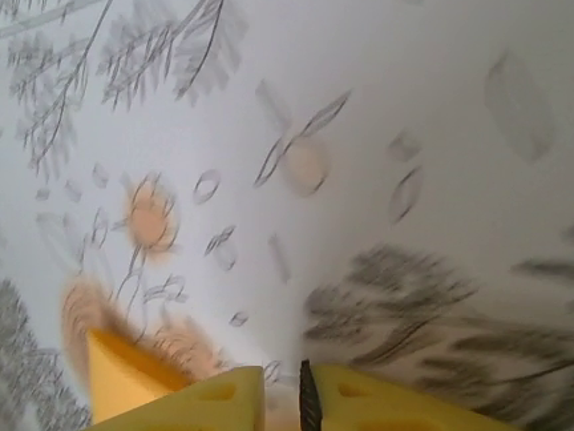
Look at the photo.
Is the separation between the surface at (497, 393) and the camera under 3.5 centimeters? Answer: no
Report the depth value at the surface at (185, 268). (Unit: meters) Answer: The surface at (185, 268) sits 0.115 meters from the camera.
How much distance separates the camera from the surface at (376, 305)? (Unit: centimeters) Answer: The camera is separated from the surface at (376, 305) by 8.4 centimeters.
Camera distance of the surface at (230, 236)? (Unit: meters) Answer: Seen from the camera, the surface at (230, 236) lies at a depth of 0.103 meters.
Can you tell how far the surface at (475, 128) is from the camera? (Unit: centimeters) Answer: Looking through the camera, the surface at (475, 128) is about 6.8 centimeters away.
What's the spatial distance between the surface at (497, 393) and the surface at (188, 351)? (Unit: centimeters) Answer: A string stretched from the surface at (497, 393) to the surface at (188, 351) would measure 7.1 centimeters.
